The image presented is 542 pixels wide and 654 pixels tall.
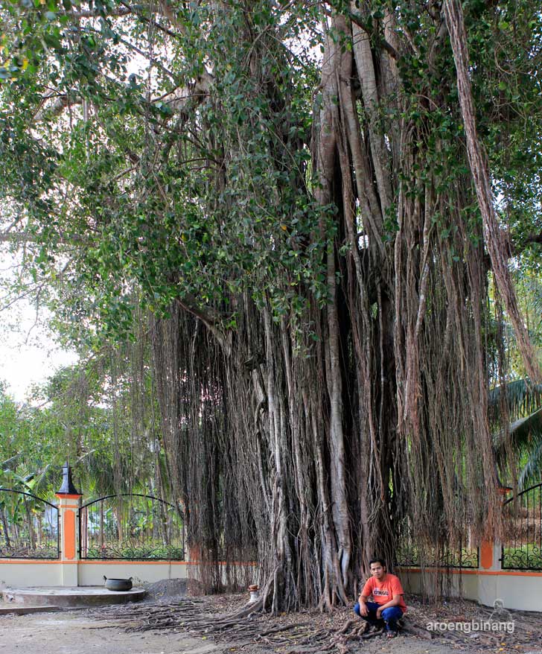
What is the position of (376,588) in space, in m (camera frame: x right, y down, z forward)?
(0.78, 1.94, 5.18)

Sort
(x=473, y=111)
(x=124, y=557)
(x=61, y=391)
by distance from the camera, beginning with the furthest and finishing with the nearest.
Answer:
(x=61, y=391) > (x=124, y=557) > (x=473, y=111)

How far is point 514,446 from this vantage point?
8.27 metres

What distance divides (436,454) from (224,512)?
269 centimetres

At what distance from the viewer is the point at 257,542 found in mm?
6695

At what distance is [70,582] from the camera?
798 cm

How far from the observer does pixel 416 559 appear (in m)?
6.27

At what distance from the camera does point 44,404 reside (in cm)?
1077

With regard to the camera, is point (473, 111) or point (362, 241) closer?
point (473, 111)

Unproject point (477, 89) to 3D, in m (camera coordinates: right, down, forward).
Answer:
(1.54, -1.77, 5.20)

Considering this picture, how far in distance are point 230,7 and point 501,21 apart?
2125mm

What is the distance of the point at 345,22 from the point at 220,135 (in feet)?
4.88

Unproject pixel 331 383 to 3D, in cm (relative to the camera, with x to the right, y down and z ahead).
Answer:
(52, 49, 601)

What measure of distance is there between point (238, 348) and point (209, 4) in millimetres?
3148

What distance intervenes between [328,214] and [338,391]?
151cm

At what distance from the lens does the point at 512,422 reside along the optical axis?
8258mm

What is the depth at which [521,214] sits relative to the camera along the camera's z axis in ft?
21.1

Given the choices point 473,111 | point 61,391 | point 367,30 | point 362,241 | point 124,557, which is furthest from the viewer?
point 61,391

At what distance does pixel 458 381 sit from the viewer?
5.54 metres

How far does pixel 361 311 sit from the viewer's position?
5.96m

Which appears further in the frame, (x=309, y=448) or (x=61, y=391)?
(x=61, y=391)

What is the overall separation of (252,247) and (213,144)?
1537mm

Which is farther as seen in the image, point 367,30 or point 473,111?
point 367,30
